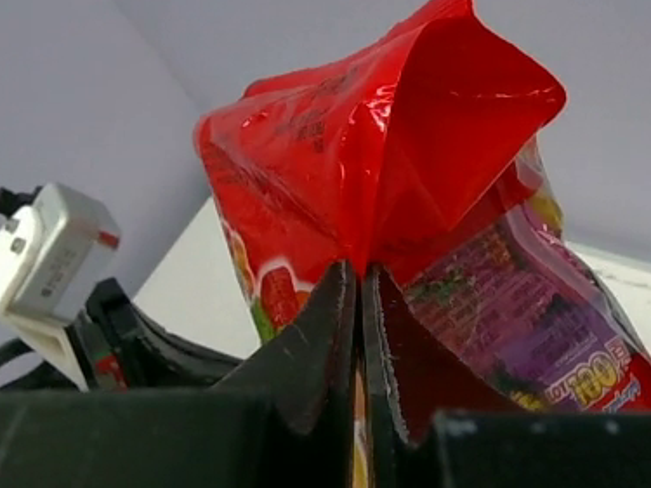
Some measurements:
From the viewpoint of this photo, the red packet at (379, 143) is 131 mm away.
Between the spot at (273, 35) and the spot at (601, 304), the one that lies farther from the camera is the spot at (273, 35).
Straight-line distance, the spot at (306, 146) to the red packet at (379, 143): 23 mm.
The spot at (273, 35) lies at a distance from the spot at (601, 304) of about 522 mm.
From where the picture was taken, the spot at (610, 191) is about 558 mm away.
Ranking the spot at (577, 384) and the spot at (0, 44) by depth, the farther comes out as the spot at (0, 44).
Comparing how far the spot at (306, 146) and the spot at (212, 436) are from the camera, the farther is the spot at (306, 146).
